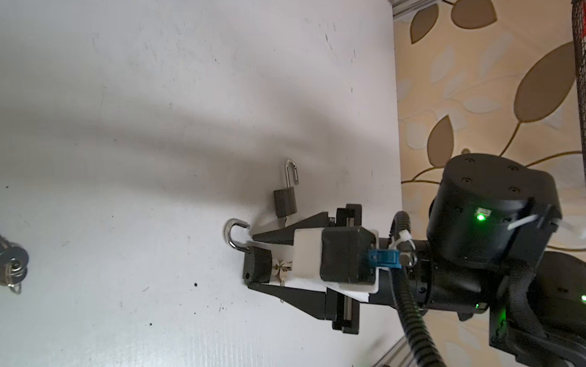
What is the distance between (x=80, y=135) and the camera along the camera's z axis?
0.612 ft

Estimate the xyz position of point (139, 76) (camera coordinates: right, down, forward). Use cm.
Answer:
(-11.2, -7.1, 22.3)

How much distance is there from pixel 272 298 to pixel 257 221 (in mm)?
79

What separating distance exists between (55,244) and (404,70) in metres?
0.813

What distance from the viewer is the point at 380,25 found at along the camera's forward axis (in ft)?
2.233

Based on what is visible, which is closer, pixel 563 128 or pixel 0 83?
pixel 0 83

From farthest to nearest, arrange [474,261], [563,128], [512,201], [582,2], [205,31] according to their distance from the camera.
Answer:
[563,128]
[582,2]
[205,31]
[474,261]
[512,201]

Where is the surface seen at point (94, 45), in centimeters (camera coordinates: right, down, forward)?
(-12.9, -8.3, 20.2)

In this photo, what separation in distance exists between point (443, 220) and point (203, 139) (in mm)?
199

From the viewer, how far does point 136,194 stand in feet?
0.685

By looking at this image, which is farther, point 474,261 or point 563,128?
point 563,128

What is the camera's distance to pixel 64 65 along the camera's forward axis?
186 millimetres

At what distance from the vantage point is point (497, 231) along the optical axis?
0.663ft

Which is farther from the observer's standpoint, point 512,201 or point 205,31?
point 205,31

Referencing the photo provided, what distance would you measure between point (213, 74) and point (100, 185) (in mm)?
139

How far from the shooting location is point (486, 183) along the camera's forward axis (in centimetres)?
20.8

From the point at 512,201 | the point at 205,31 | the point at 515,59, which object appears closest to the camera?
the point at 512,201

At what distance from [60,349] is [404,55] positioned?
0.857 m

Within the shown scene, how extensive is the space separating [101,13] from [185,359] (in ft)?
0.780

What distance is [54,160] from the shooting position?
173 millimetres

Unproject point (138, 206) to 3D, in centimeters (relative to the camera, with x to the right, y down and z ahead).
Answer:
(-10.9, 1.6, 20.9)

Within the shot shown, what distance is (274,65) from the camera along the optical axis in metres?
0.360

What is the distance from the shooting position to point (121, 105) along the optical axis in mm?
210
